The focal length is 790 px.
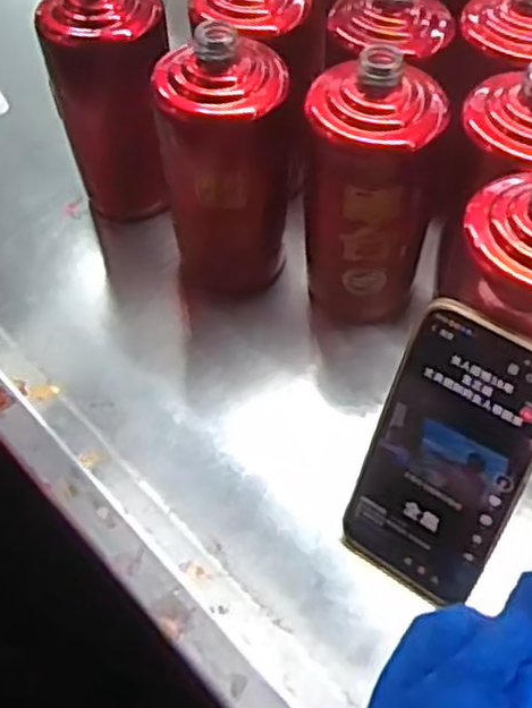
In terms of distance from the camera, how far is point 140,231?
1.999 feet

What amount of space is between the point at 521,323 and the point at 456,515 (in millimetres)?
109

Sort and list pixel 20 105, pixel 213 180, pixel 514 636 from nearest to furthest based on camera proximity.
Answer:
pixel 514 636, pixel 213 180, pixel 20 105

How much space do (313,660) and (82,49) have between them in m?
0.380

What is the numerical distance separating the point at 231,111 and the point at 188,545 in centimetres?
24.5

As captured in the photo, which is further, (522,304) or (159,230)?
(159,230)

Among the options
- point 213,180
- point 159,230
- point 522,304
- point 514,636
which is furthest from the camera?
point 159,230

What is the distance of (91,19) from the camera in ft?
1.576

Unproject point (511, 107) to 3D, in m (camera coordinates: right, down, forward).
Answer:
(0.136, -0.136, 0.415)

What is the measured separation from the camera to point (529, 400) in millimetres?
379

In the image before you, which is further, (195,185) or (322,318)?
(322,318)

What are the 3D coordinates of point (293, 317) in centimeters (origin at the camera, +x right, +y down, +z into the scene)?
(1.9, -2.8, 56.0)

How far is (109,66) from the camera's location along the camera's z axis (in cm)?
51.0

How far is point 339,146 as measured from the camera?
16.53 inches

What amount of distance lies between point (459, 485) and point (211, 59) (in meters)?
0.262

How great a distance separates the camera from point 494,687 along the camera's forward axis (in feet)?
1.301

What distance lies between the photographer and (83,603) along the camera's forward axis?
0.981m

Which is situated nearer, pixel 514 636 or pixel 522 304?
pixel 522 304

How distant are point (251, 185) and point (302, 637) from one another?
0.813 ft

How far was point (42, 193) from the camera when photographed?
62.8 centimetres

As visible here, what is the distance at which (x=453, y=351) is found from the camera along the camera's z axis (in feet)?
1.283

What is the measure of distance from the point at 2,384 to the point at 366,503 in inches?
9.38

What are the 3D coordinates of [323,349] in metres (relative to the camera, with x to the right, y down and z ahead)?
(0.039, -0.006, 0.549)
